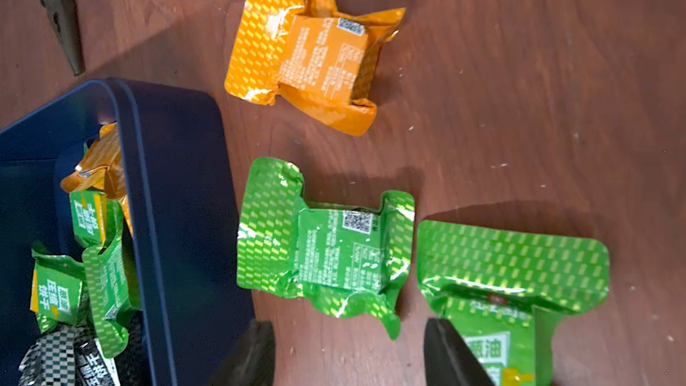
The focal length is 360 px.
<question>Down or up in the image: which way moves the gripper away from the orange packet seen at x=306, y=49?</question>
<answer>Down</answer>
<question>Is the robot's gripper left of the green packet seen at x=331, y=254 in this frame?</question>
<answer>No</answer>
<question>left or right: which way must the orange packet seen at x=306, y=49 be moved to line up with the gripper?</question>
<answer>Right</answer>
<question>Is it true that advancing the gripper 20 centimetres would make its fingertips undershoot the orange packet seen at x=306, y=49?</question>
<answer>No</answer>
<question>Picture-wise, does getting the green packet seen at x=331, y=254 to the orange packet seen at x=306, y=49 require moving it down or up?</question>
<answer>Up</answer>
